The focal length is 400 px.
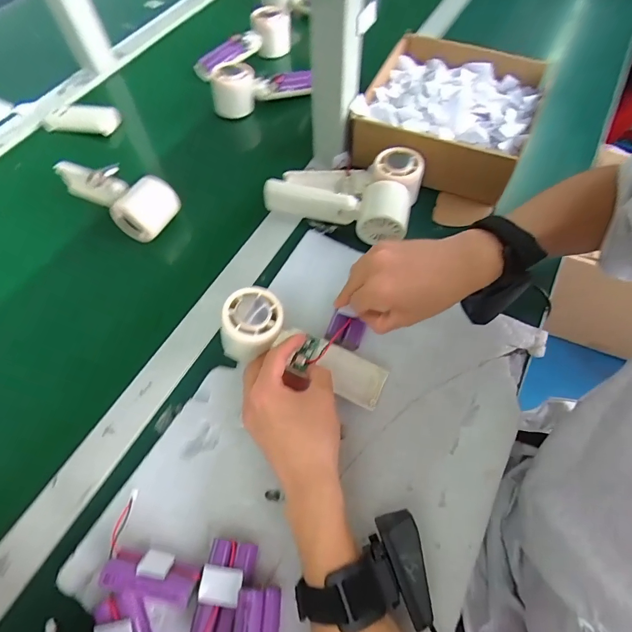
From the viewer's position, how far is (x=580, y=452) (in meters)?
0.320

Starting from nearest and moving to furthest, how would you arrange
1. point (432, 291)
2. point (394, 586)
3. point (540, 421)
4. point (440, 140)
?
point (394, 586) → point (432, 291) → point (440, 140) → point (540, 421)

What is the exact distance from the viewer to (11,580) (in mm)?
323

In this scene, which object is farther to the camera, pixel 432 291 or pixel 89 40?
pixel 89 40

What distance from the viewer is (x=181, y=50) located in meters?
0.775

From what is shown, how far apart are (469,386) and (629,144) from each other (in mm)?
1578

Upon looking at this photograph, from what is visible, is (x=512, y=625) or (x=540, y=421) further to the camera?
(x=540, y=421)

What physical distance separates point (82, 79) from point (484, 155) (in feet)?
2.102

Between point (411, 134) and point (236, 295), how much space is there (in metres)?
0.285

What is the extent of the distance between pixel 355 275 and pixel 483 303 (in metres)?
0.121

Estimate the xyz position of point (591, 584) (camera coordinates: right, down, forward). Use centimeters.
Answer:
(15.9, 15.5, 23.3)

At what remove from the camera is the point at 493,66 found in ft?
1.797

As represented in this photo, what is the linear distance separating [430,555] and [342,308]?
224mm

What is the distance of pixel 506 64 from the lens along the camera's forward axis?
548 millimetres

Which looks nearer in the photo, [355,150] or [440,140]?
[440,140]

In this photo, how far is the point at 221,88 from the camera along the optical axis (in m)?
0.573

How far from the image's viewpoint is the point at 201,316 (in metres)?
0.428

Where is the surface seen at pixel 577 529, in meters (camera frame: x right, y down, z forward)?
(0.176, 0.144, 0.271)

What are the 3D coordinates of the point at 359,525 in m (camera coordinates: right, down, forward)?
(0.036, 0.170, 0.328)

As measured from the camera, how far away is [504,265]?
0.341 metres

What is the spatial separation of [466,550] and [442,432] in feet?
0.303

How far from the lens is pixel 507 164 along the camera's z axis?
451 millimetres

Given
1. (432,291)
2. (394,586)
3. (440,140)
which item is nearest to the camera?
(394,586)
